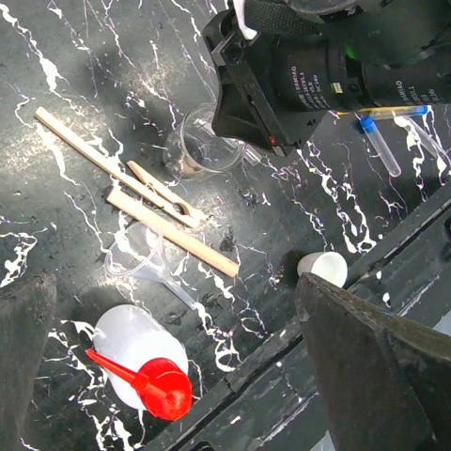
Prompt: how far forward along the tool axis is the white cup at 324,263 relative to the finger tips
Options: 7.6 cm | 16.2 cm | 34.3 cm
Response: 16.2 cm

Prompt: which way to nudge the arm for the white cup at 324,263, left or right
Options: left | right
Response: right

